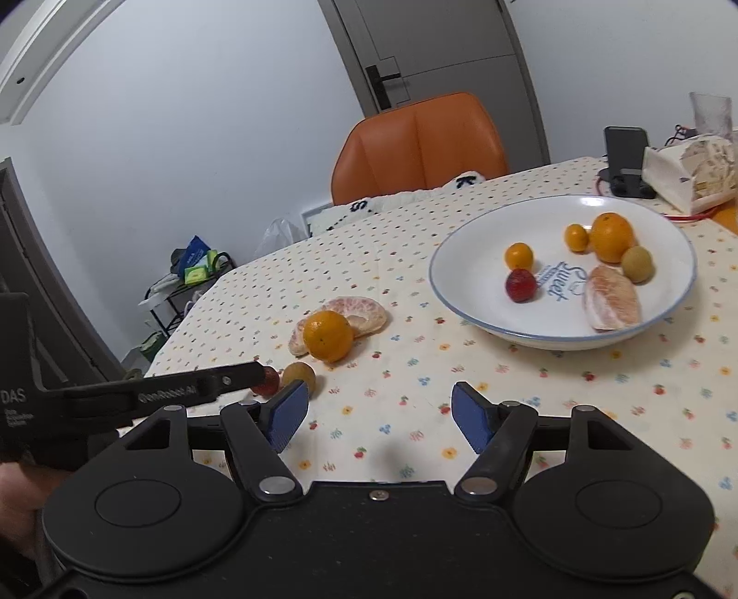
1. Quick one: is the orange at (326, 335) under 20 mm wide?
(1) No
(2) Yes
(1)
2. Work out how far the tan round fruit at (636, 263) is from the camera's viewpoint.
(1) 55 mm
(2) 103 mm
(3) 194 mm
(3)
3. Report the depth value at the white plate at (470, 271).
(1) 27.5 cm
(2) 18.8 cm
(1)
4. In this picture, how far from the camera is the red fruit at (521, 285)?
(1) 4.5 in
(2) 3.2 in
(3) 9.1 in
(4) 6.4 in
(3)
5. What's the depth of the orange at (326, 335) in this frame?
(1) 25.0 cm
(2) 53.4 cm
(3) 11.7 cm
(1)
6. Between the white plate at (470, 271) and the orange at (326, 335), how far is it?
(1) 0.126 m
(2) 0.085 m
(1)
